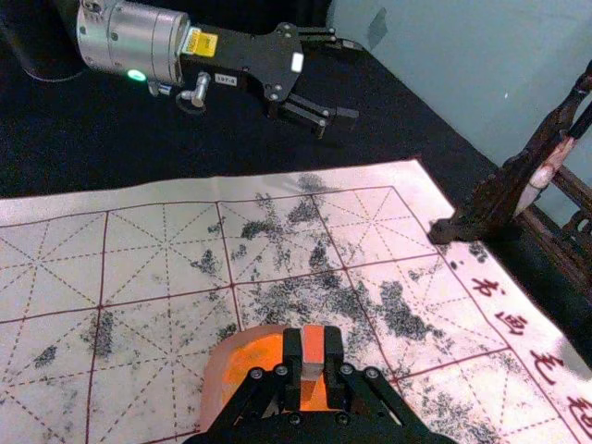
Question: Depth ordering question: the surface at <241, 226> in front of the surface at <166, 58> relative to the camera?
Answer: No.

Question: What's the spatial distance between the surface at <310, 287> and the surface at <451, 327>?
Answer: 11.6 cm.

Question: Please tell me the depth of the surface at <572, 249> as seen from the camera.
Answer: 26.8 cm.

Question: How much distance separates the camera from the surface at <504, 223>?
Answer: 33.0 cm.

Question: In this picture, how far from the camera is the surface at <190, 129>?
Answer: 44.6 cm.

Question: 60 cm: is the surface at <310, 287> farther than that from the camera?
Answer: No.

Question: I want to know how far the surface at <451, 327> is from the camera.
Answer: 28.7 cm.

